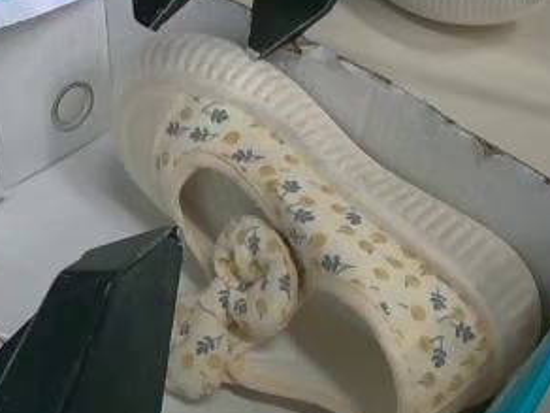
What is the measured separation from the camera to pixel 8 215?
0.29m

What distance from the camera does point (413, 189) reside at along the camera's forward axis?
23.1cm

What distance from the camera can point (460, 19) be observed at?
0.40 metres

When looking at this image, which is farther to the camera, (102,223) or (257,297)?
(102,223)

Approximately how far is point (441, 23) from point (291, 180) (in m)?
0.23

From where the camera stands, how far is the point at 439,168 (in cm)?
22.9

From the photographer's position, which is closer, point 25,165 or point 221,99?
point 221,99

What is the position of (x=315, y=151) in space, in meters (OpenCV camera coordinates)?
(0.013, -0.017, 0.233)

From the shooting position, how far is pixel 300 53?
247 millimetres

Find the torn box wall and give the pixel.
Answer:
(479, 138)

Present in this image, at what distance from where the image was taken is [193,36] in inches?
9.88

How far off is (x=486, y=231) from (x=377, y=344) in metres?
0.05

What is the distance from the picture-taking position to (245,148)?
0.23 metres

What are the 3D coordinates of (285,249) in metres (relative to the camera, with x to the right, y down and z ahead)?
(0.003, 0.013, 0.226)

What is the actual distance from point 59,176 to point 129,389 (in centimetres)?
23.6

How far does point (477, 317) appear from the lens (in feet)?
0.68

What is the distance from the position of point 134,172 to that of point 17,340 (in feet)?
0.64
